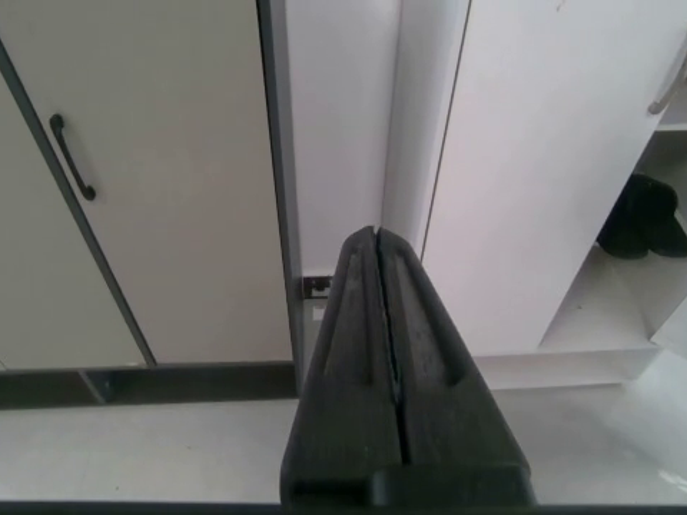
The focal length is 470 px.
Q1. point (86,422) vs point (211,166), which is further away
A1. Point (86,422)

Q2. Identify the one closer to the camera: point (631,369) or point (616,27).
A2. Point (616,27)

Q3. Depth to point (513,318), please.
A3. Roughly 74.6 cm

Q4. Using depth, how far is point (161,386) from point (591,369)?
A4. Roughly 81.8 cm

